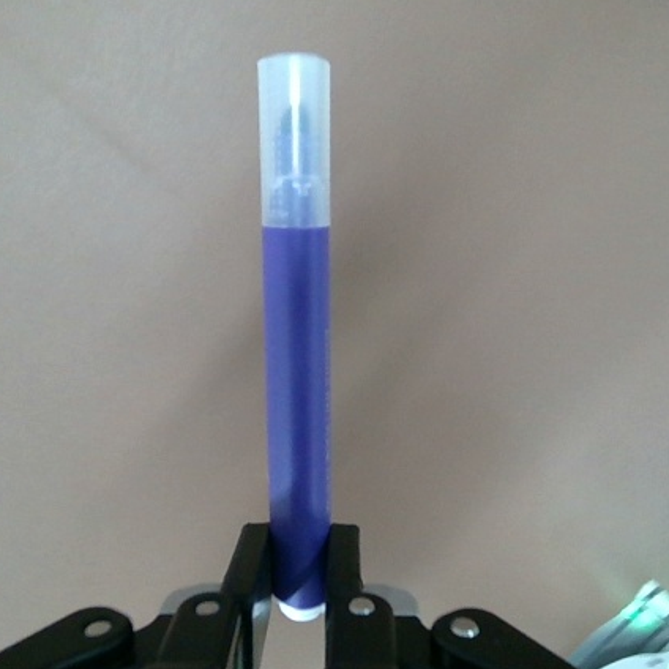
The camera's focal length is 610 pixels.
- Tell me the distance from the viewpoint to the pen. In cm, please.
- Close to 14.0 centimeters.
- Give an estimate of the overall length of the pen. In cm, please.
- 12.7 centimeters, roughly.
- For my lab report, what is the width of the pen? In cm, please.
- My estimate is 1.5 centimeters.
